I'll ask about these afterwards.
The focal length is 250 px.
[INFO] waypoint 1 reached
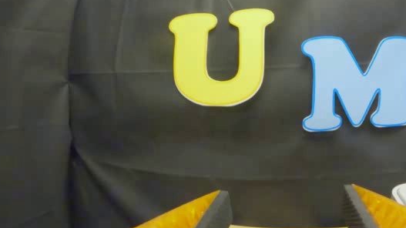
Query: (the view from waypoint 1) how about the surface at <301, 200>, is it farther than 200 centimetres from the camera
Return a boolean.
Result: false
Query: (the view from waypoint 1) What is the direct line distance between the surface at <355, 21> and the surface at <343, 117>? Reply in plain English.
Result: The segment joining the surface at <355, 21> and the surface at <343, 117> has a length of 37.8 centimetres.
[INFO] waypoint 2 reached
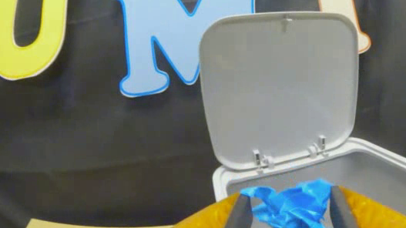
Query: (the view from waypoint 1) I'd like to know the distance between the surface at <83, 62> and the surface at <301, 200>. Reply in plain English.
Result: The surface at <83, 62> and the surface at <301, 200> sit about 107.8 centimetres from each other.
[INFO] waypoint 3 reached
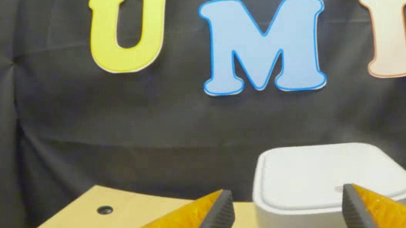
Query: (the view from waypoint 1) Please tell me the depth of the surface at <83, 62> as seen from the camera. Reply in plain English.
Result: The camera depth at the surface at <83, 62> is 100.2 centimetres.
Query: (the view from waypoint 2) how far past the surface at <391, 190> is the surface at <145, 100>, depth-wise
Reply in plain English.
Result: The difference in camera distance, the surface at <145, 100> minus the surface at <391, 190>, is 37.8 centimetres.
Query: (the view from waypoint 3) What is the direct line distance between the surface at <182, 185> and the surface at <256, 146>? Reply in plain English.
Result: From the surface at <182, 185> to the surface at <256, 146> it is 32.5 centimetres.
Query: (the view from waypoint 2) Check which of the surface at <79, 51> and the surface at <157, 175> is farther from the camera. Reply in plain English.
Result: As for the surface at <79, 51> and the surface at <157, 175>, the farther away is the surface at <157, 175>.
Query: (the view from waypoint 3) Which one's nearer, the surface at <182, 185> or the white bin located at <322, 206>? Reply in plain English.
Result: Between the surface at <182, 185> and the white bin located at <322, 206>, the one more in the foreground is the white bin located at <322, 206>.
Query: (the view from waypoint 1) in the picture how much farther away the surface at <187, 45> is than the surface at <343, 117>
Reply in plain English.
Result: The distance from the camera to the surface at <187, 45> exceeds that to the surface at <343, 117> by 13.3 centimetres.
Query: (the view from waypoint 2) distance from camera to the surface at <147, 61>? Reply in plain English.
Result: The estimated depth of the surface at <147, 61> from the camera is 60.1 centimetres.
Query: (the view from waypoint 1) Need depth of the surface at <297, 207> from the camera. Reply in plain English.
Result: In camera coordinates, the surface at <297, 207> has a depth of 79.0 centimetres.
